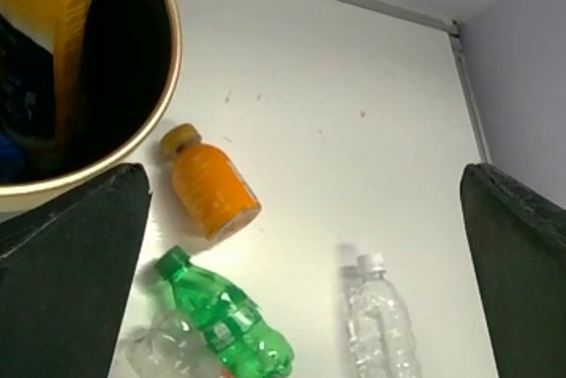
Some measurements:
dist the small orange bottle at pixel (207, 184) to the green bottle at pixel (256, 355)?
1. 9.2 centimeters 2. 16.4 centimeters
2

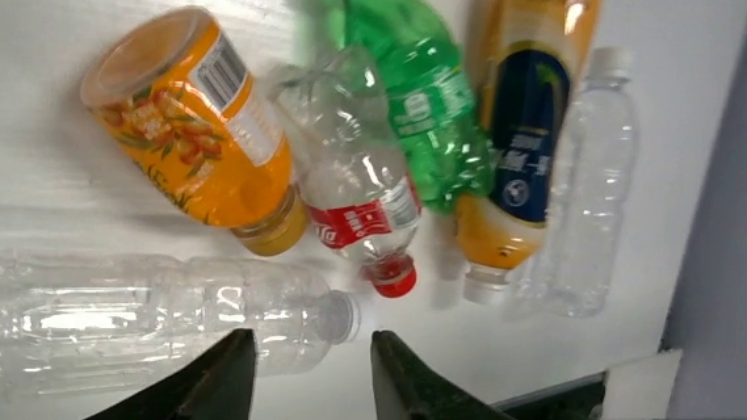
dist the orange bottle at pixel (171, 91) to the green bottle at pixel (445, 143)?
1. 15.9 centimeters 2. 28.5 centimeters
1

